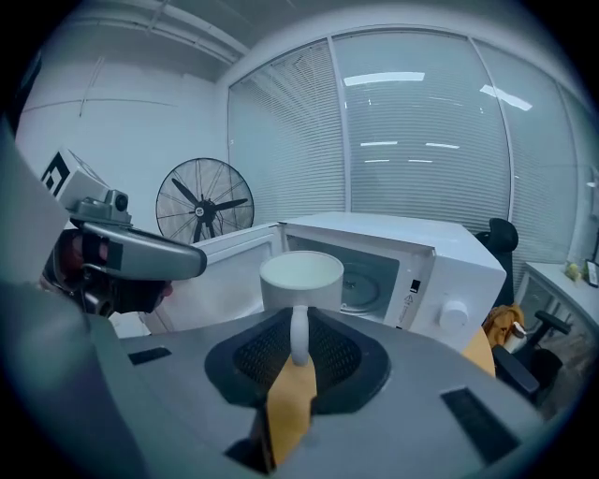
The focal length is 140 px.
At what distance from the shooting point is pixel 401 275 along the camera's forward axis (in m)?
0.190

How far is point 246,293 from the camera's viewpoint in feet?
1.066

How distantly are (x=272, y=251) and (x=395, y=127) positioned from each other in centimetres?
91.2

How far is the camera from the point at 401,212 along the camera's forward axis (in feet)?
2.293

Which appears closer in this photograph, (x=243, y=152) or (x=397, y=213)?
(x=397, y=213)

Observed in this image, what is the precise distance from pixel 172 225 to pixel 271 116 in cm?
112.9

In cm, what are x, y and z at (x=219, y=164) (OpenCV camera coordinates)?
(-57.8, -53.3, 86.4)

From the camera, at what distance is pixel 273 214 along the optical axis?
3.752ft

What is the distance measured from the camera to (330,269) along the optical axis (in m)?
0.125

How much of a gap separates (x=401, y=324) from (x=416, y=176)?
2.574 feet

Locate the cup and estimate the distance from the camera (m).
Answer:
[301,277], 0.117 m

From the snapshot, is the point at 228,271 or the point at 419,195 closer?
the point at 228,271

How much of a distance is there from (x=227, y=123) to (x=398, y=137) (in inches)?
60.82

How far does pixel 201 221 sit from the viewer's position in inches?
35.63

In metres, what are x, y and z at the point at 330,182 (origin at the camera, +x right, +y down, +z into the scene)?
(0.193, -0.352, 0.848)

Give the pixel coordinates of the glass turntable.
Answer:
(361, 281)

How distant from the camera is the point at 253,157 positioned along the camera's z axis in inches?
43.16

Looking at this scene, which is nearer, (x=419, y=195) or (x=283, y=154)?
(x=419, y=195)

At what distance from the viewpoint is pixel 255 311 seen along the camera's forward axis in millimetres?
335
